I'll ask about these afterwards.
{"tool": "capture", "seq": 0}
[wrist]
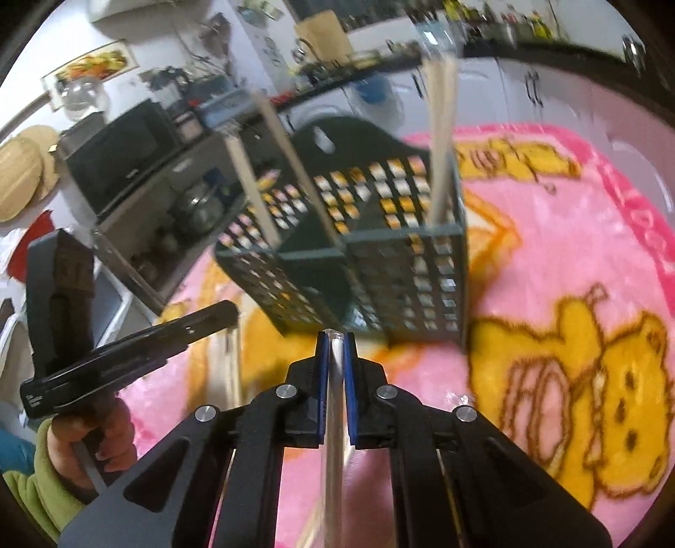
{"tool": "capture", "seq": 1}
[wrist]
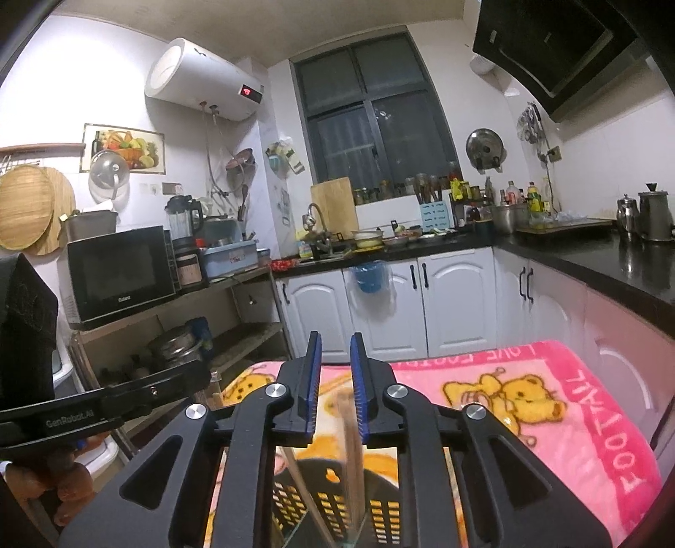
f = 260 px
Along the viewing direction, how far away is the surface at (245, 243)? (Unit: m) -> 1.392 m
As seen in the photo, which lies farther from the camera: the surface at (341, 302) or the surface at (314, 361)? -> the surface at (341, 302)
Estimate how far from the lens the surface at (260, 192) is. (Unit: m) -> 1.782 m
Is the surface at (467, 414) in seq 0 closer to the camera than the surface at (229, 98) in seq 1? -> yep
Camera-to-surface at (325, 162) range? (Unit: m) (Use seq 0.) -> 0.179 m
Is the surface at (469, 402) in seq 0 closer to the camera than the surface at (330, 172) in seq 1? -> yep
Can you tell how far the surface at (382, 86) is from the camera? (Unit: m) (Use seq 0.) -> 0.982 m
